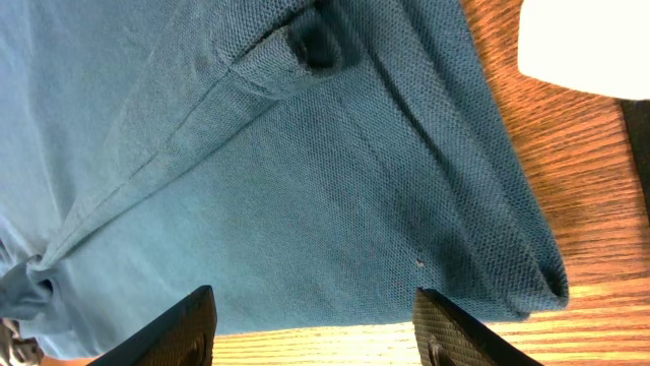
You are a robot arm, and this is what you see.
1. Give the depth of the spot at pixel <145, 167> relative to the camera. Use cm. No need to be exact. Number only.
18
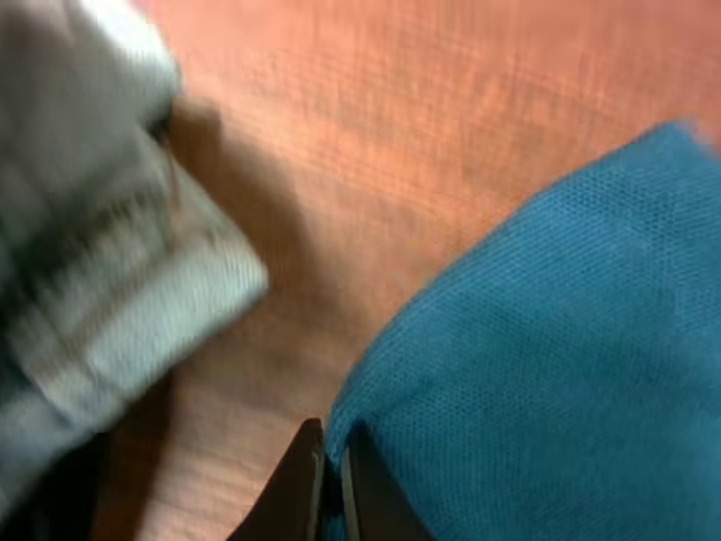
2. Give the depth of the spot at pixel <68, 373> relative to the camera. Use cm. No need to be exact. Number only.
6
